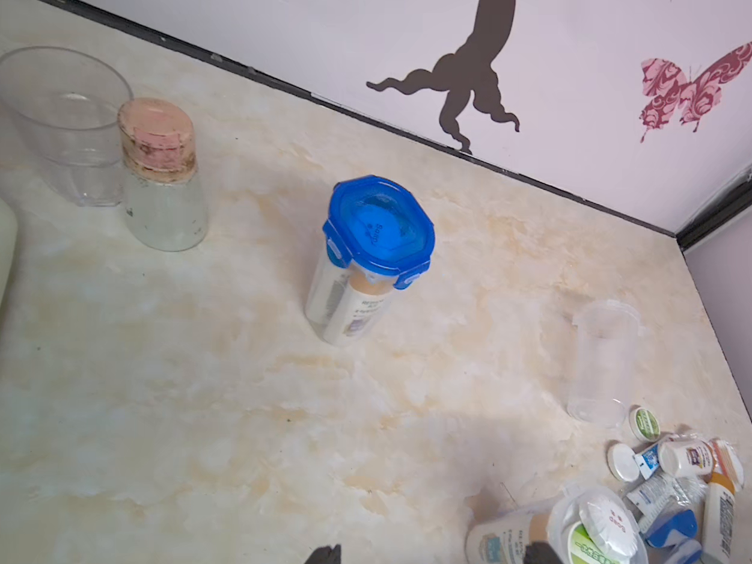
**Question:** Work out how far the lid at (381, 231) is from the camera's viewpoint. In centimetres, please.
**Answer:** approximately 30.6 centimetres

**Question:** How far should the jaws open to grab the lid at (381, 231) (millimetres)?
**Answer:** approximately 83 millimetres

